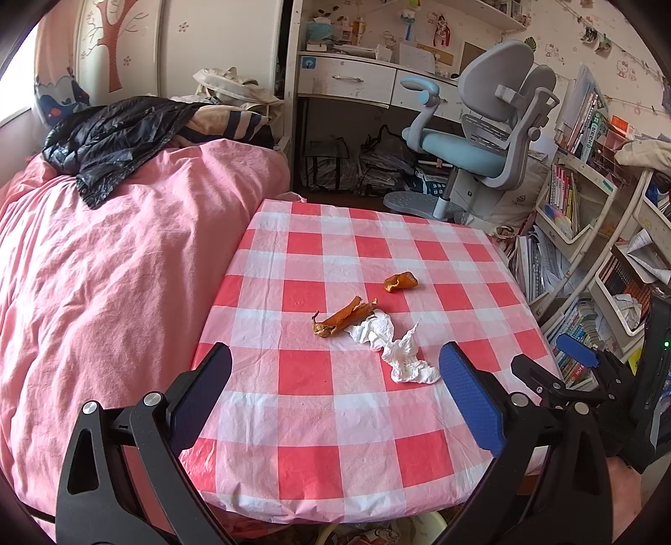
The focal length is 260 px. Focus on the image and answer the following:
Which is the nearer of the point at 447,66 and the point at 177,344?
the point at 177,344

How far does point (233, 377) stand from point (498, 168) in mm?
842

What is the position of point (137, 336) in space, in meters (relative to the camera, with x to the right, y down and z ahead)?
(-0.205, 0.067, 0.207)

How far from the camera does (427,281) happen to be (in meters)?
0.383

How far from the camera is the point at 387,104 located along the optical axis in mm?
940

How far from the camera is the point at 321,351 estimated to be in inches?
10.90

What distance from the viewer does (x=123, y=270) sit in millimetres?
243

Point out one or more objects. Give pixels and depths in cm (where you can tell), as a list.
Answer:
- pink bed (105, 251)
- crumpled tissue (394, 348): 25.9 cm
- smaller peel (400, 282): 34.9 cm
- long orange peel (344, 316): 29.0 cm

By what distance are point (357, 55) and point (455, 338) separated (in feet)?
3.750

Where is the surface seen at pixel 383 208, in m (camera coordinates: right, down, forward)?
(0.275, -0.360, 1.404)

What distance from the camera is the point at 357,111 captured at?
1.383 metres

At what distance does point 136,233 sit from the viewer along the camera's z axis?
29.7 cm

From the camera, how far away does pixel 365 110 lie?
1.374 m

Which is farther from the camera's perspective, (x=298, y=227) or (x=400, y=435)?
(x=298, y=227)

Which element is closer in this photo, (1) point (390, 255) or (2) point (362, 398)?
(2) point (362, 398)

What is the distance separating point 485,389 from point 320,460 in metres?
0.182

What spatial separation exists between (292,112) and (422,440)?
1.101 meters

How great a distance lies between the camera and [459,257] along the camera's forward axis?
1.435 feet
